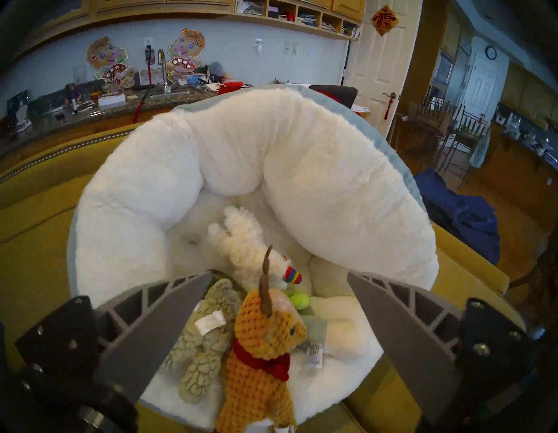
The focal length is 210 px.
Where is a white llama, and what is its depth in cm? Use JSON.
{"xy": [245, 239], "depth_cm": 31.6}
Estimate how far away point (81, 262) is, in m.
0.169
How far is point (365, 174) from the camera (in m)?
0.253
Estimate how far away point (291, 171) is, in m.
0.272
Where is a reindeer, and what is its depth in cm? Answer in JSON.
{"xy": [260, 344], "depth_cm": 17.9}
